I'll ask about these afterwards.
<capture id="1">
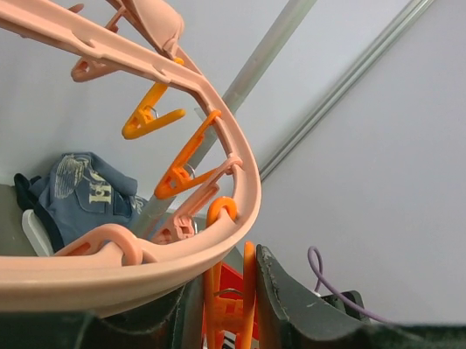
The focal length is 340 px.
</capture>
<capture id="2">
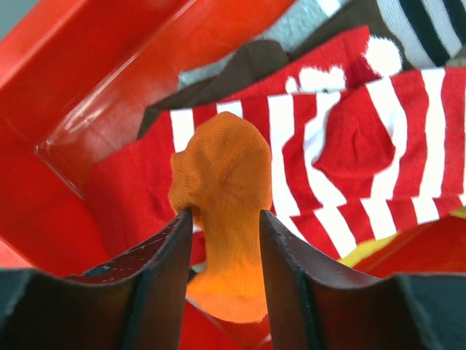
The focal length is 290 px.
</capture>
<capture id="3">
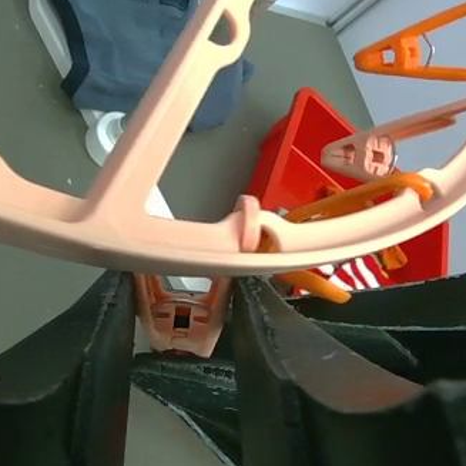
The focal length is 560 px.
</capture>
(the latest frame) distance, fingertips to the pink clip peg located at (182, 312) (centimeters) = 1.5
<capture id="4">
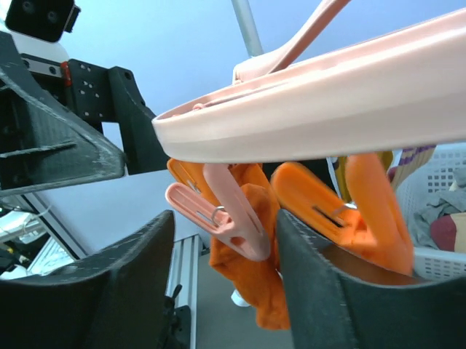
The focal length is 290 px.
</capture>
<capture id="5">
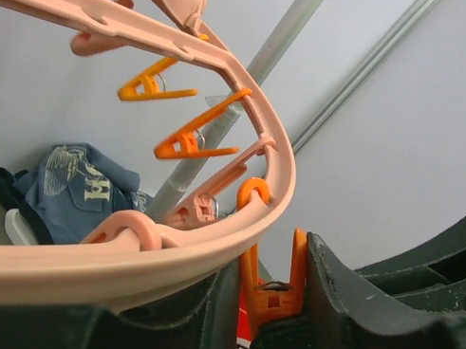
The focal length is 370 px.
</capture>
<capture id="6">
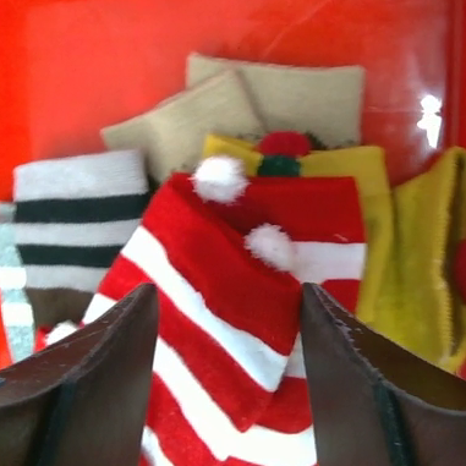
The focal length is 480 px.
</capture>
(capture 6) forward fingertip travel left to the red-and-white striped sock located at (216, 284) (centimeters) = 0.9
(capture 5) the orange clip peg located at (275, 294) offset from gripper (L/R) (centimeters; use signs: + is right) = 0.1
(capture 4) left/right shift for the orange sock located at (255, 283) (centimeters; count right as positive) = 1.7
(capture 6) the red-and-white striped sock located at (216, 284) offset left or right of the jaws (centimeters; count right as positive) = -0.4
